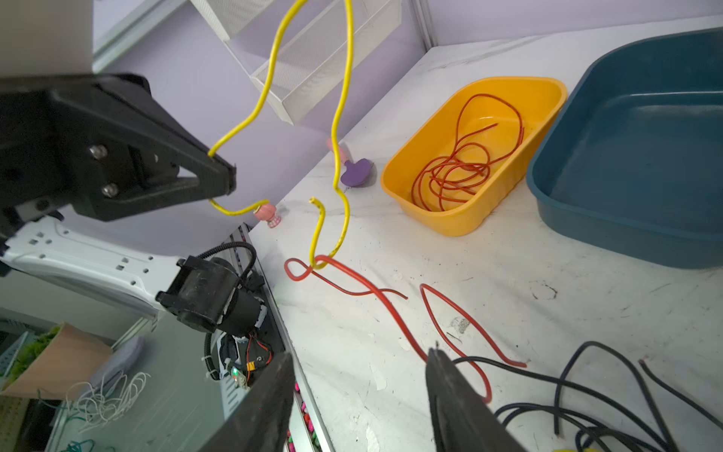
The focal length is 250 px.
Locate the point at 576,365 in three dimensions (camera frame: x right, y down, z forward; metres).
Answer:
(0.188, 0.118, 0.217)

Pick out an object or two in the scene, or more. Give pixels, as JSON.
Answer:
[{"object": "loose red cable", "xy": [395, 314]}]

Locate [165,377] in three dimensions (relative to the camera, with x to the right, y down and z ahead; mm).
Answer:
(-361, 281, 476)

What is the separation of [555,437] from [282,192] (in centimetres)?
66.1

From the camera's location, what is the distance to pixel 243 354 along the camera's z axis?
401 millimetres

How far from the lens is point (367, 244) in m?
0.416

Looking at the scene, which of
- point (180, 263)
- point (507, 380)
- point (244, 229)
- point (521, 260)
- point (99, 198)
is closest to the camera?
point (99, 198)

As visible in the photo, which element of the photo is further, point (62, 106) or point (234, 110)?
point (234, 110)

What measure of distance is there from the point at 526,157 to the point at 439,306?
198 millimetres

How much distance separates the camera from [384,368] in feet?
0.960

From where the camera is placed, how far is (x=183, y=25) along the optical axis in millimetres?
474

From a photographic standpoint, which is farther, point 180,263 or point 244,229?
point 244,229

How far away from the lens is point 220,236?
2.206 feet

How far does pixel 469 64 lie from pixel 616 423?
611mm

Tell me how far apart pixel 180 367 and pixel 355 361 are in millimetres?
378

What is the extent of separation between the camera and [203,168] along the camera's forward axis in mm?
138

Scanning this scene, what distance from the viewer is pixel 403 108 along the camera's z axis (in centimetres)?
61.1

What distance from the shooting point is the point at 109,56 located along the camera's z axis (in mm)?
432
